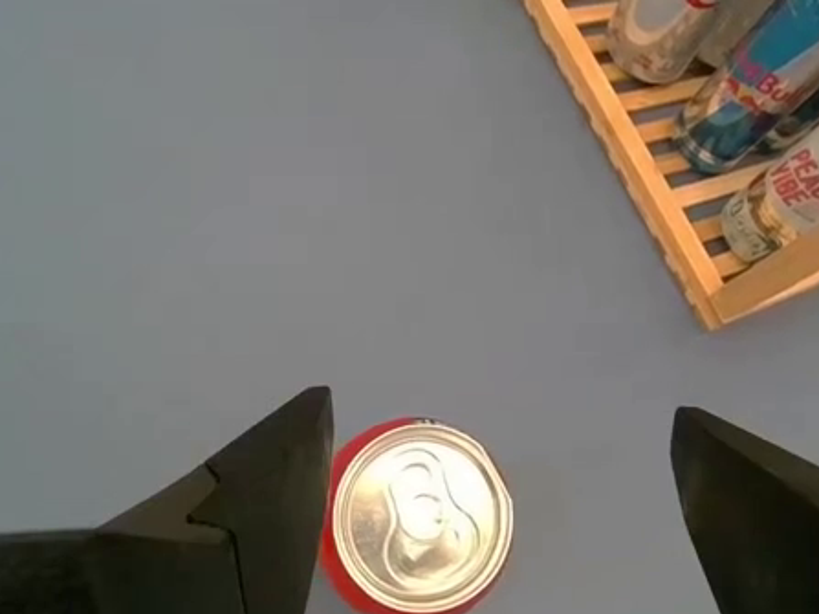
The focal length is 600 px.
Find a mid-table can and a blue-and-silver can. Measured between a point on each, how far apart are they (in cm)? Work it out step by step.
Mid-table can: at (660, 28), depth ≈ 39.5 cm
Blue-and-silver can: at (807, 39), depth ≈ 31.4 cm
Difference across the image ≈ 6.9 cm
Depth difference = 39.5 − 31.4 = 8.1 cm
Straight-line distance = √(difference across the image² + depth difference²) = √(6.9² + 8.1²) = 10.6 cm
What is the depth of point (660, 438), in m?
0.339
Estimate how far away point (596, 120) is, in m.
0.404
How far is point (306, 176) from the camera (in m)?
0.341
